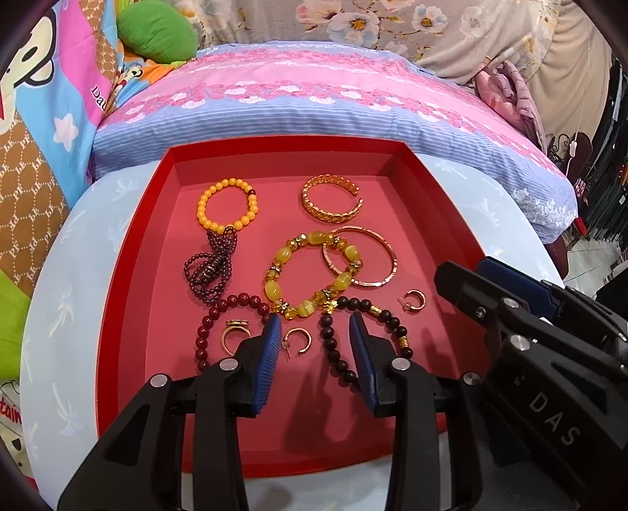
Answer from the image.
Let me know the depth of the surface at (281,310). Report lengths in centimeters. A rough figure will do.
Roughly 15 centimeters from the viewpoint.

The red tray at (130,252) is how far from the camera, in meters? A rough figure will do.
Somewhere near 0.12 meters.

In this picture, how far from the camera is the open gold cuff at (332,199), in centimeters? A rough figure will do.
It's roughly 22 centimeters from the lens.

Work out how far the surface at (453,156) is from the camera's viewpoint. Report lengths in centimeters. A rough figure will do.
I'd say 33 centimeters.

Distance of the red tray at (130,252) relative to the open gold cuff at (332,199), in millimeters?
I get 176 millimeters.

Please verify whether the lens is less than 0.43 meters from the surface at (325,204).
Yes

